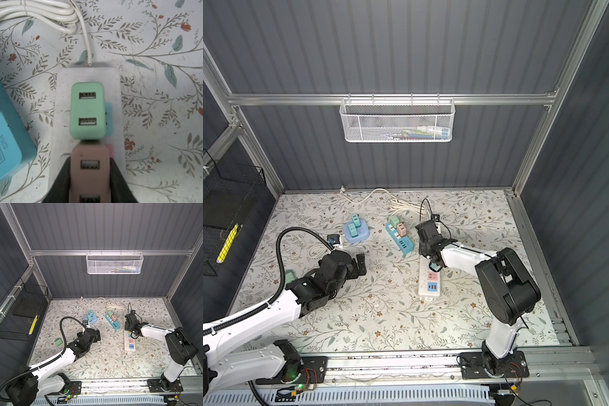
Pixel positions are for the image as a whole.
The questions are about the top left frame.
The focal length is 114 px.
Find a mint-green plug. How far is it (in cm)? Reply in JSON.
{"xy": [87, 111], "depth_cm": 8.2}
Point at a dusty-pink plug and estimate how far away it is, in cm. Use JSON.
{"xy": [90, 169], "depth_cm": 7.2}
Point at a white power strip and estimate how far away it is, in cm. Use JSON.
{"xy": [115, 84], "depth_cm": 13.5}
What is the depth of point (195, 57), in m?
0.173
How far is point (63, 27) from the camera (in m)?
0.177
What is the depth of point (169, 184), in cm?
13.3
